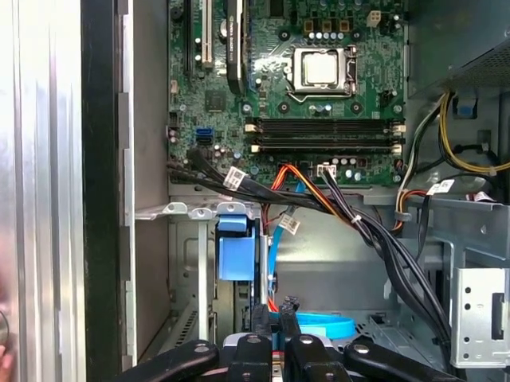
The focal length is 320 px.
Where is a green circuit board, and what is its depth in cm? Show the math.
Pixel: (202, 103)
Edges: (169, 93), (403, 93)
Size in pixels = 403 − 169 = 234 px
Physical size ≈ 24.5 cm
Distance = focal length × physical size ÷ size in pixels = 320 × 24.5 ÷ 234 = 33.5 cm
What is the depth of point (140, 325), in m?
0.24
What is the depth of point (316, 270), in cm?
35.2
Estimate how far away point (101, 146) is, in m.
0.17
